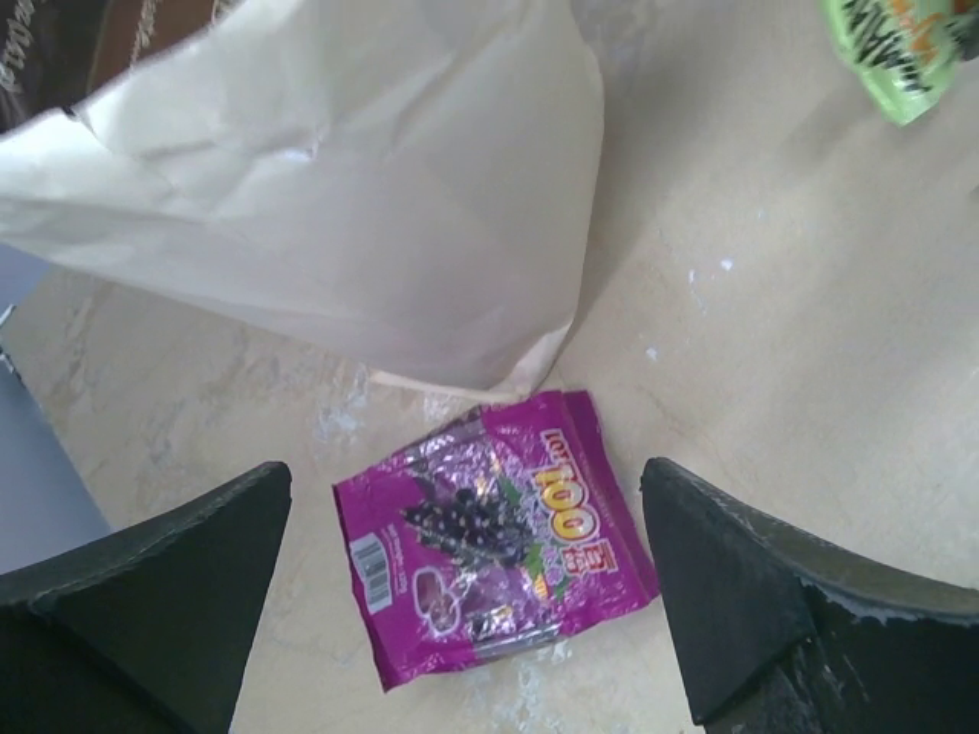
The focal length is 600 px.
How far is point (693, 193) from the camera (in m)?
0.383
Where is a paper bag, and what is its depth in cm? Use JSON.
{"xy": [358, 179], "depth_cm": 18.1}
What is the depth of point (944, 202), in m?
0.336
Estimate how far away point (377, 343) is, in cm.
28.8
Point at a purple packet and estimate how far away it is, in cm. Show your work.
Location: (494, 546)
Endpoints: (353, 578), (619, 490)
Span in the image = √((619 − 353)² + (578 − 490)²) = 280 px
Real span ≈ 17.3 cm
Depth = focal length × real span / span in the image = 600 × 17.3 / 280 = 37.1 cm
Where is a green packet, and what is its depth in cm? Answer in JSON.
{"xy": [906, 46], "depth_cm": 28.7}
